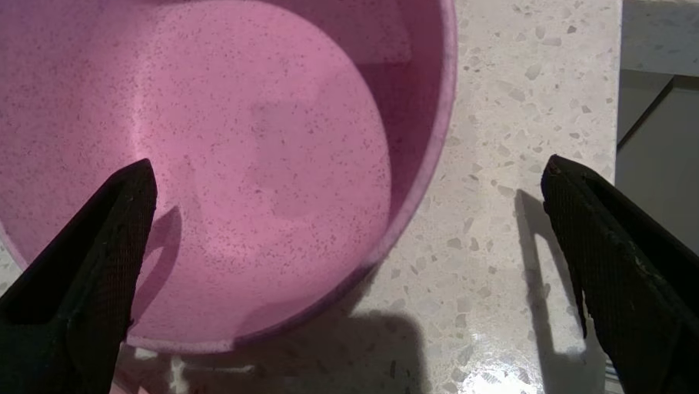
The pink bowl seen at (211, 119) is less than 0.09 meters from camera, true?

no

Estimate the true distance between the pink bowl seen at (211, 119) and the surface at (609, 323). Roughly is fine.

0.13 meters

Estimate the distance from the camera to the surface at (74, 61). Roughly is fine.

0.15 meters

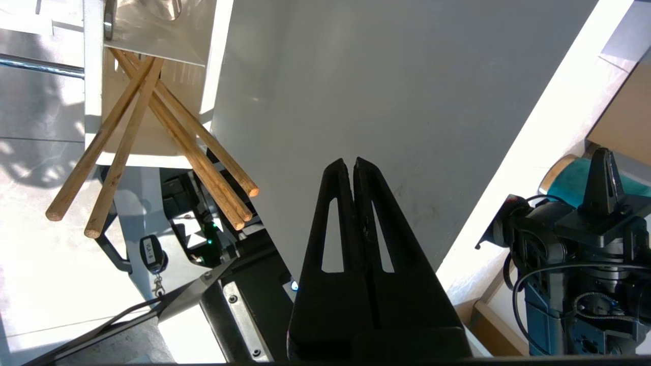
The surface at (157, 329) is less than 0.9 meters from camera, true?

yes

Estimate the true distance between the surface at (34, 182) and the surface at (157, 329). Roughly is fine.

0.61 meters

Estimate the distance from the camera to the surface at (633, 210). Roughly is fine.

0.34 meters

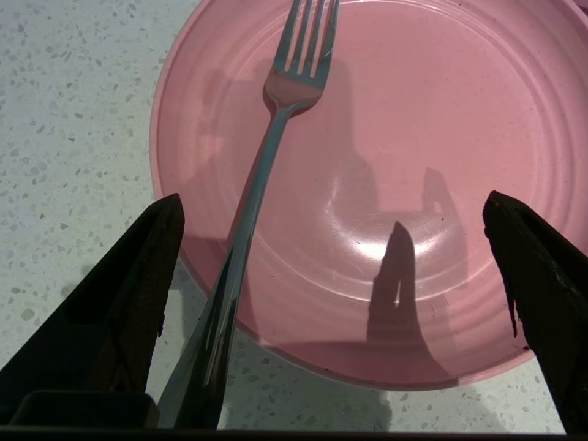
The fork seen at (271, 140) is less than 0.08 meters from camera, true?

no

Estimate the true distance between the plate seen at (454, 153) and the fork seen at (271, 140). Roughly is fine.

0.08 meters

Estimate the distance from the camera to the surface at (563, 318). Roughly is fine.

0.08 meters

